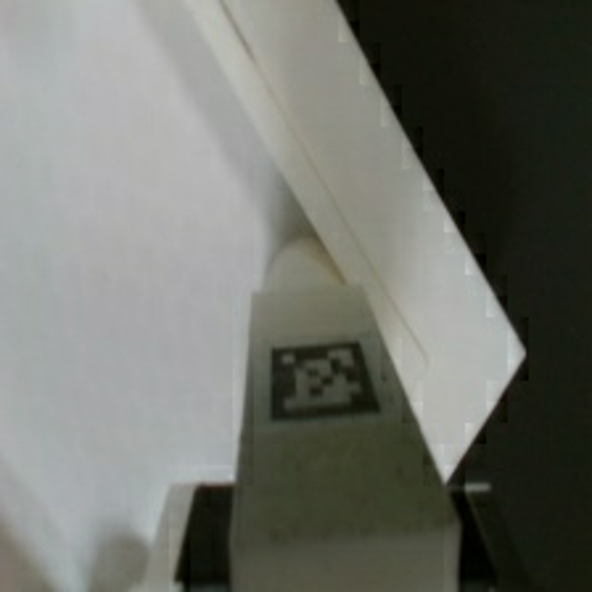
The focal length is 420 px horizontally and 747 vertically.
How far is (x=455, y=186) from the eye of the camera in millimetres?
141

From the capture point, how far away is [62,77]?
0.441 ft

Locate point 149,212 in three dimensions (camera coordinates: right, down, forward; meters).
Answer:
(-0.051, -0.015, 0.141)

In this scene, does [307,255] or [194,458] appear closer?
[307,255]

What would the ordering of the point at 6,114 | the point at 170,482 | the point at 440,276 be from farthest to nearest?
the point at 170,482, the point at 6,114, the point at 440,276

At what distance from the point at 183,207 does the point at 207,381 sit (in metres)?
0.04

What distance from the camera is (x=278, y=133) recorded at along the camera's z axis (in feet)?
0.36

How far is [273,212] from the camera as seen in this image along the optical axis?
0.14 m

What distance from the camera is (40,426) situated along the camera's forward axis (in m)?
0.16

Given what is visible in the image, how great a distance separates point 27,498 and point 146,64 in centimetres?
10.6

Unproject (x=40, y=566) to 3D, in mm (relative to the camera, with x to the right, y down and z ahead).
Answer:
(-103, 62, 166)

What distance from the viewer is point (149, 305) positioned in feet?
0.48

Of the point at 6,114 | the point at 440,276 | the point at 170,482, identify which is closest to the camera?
the point at 440,276

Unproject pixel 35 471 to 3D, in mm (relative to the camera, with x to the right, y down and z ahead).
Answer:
(-100, 38, 159)

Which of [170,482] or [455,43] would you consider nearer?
[455,43]

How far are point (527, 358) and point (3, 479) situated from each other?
0.646 feet

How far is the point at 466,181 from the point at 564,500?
8.2cm

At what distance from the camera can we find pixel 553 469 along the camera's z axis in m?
0.16

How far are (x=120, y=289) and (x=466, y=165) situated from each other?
0.12 m

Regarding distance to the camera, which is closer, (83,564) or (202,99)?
(202,99)

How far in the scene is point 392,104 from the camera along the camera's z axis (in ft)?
0.45

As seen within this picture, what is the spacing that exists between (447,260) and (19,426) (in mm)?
154

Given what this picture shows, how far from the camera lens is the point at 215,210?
0.463 ft
